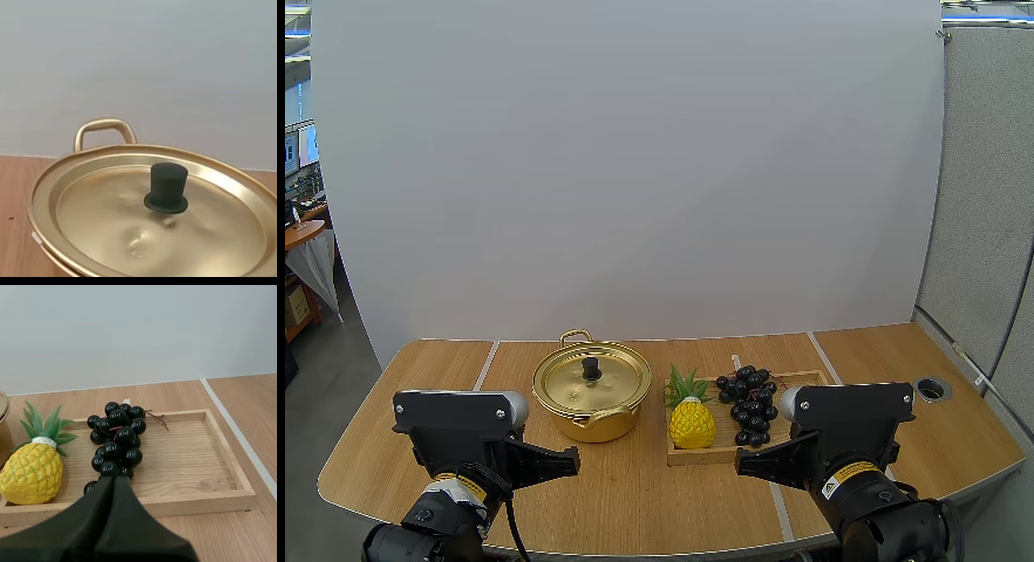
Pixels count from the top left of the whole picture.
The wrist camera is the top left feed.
The physical width of the black knob near (166, 187) comes out to 2.1 cm.
End to end, the black knob near (166, 187) spans about 3.3 cm.
The camera is separated from the black knob near (166, 187) by 27.6 cm.
